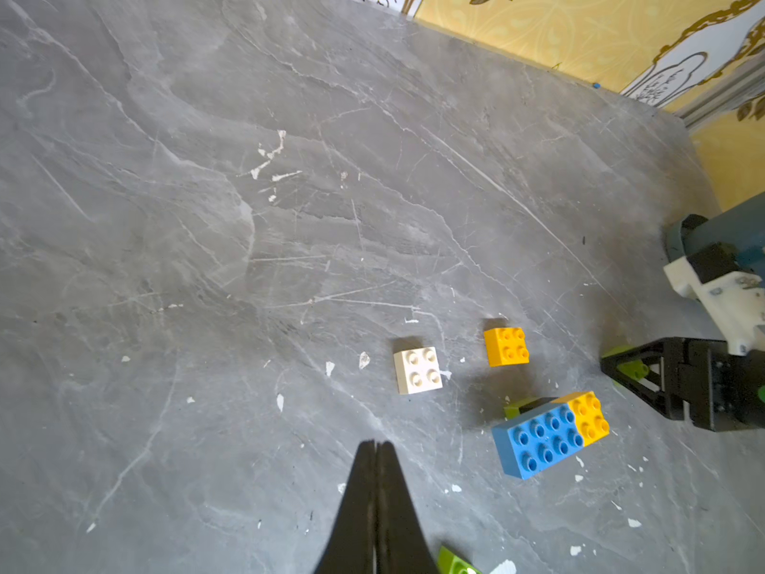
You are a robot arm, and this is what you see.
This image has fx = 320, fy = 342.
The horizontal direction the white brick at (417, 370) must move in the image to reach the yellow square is right.
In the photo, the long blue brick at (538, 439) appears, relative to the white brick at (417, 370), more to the right.
